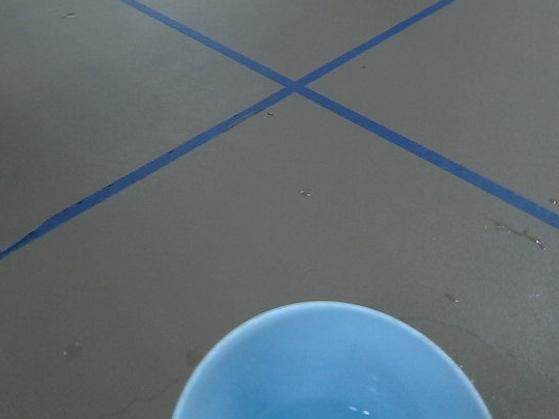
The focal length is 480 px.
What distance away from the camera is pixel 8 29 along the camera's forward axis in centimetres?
45.3

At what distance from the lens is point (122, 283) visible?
0.799 feet

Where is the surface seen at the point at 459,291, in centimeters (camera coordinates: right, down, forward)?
(8.7, 4.0, 23.4)

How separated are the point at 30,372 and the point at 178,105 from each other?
0.21 m

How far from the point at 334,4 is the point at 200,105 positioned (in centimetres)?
19.8

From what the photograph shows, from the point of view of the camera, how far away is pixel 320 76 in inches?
14.66

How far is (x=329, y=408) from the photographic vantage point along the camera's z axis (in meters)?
0.16

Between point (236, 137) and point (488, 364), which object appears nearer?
point (488, 364)

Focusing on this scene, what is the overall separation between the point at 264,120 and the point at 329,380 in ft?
0.71

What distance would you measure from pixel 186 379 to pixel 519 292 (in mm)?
161

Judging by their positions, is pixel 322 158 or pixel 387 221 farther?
pixel 322 158

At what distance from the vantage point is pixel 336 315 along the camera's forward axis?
135 millimetres

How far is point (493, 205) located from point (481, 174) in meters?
0.03

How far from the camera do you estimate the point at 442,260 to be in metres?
0.25

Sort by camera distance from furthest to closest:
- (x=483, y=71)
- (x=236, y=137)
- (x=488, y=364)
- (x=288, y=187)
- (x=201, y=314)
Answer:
(x=483, y=71) > (x=236, y=137) > (x=288, y=187) > (x=201, y=314) > (x=488, y=364)

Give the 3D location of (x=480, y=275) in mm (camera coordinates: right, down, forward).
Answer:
(100, 33, 240)

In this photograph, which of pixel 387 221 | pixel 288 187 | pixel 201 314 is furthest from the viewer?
pixel 288 187

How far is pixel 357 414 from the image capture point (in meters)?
0.16

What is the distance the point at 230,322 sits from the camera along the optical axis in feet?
0.74

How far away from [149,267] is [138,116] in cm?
13.9

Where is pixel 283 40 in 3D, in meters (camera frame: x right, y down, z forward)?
(0.004, -0.147, 0.415)

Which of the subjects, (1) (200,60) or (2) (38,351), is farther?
(1) (200,60)

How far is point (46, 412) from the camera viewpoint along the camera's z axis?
0.20m
